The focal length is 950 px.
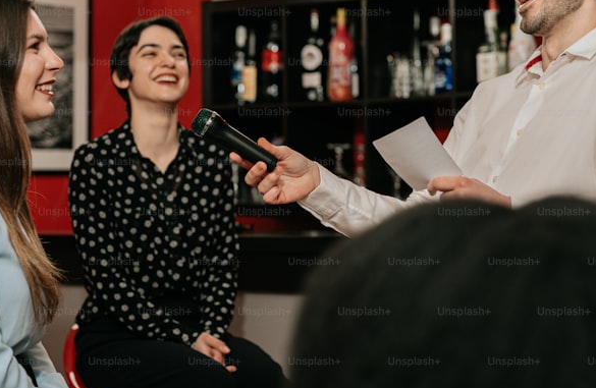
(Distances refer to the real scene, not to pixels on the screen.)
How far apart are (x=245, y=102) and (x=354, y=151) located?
56 cm

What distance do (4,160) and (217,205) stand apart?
123 centimetres

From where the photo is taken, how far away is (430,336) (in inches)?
16.9

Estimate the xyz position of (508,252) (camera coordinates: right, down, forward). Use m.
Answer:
(0.10, 0.03, 0.44)

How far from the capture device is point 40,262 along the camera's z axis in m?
1.74

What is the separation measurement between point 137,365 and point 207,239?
1.53ft

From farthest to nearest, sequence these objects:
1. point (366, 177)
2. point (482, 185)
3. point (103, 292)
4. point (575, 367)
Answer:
1. point (366, 177)
2. point (103, 292)
3. point (482, 185)
4. point (575, 367)

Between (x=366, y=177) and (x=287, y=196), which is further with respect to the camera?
(x=366, y=177)

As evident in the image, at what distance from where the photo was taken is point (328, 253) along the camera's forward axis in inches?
21.4

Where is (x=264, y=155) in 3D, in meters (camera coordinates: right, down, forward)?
(-0.07, -0.08, 2.04)

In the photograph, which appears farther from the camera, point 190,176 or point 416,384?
point 190,176

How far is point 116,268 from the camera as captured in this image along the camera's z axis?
2.71 meters

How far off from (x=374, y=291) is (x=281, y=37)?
402 cm

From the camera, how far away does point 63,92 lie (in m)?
4.76

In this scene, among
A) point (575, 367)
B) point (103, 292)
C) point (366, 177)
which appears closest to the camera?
point (575, 367)

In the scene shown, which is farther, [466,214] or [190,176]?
[190,176]

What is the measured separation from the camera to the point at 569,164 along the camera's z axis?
2.03 m

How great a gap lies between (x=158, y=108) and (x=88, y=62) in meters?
2.08

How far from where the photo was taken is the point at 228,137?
199 cm

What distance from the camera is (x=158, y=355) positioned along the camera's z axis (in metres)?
2.56

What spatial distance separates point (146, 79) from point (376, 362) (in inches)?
102

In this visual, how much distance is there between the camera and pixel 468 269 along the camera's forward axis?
435 millimetres

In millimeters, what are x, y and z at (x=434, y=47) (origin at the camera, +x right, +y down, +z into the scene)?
(576, -620, 4030)
